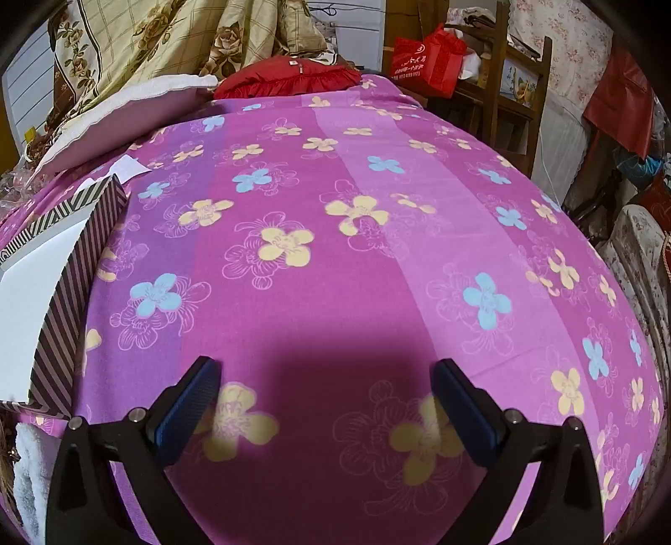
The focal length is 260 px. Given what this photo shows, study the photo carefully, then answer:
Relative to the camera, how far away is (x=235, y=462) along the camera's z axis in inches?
3.41

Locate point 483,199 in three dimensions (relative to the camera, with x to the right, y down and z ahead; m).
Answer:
(0.156, -0.085, 0.205)

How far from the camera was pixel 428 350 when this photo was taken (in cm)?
11.9

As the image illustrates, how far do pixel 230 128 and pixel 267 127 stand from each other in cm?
5.7

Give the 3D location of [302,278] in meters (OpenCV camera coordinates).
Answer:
(-0.012, -0.005, 0.145)

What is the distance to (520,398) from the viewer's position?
0.099 meters

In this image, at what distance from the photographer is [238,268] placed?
149 millimetres

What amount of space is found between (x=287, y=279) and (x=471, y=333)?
0.357ft

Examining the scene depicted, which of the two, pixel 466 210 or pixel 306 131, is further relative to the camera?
pixel 306 131

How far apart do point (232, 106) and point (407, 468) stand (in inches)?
21.46

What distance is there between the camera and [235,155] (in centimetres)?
24.7

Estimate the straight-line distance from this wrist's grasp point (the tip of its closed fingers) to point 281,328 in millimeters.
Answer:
27

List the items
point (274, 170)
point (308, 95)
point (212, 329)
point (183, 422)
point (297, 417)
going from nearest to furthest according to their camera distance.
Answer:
point (183, 422)
point (297, 417)
point (212, 329)
point (274, 170)
point (308, 95)

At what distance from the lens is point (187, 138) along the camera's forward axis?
29.7 centimetres

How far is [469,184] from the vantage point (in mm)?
220

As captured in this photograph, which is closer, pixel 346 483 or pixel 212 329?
pixel 346 483

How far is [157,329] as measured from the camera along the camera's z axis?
0.406 feet

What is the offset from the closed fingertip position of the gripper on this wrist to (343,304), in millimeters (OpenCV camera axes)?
(9, -27, 6)

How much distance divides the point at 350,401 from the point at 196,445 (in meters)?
0.075

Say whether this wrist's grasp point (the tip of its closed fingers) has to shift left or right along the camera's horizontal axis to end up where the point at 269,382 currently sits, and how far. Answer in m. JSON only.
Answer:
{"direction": "left", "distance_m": 0.026}

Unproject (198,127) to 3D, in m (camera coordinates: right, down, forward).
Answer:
(-0.196, -0.249, 0.309)

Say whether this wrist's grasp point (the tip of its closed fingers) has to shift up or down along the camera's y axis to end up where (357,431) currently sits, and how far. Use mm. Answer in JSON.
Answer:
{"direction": "down", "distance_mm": 25}

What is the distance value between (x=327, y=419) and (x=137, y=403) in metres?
0.099

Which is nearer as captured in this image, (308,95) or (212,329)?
(212,329)

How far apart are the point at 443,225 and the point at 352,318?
110 millimetres

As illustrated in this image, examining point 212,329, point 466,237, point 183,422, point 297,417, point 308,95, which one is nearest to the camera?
point 183,422

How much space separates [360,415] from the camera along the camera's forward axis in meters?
0.101
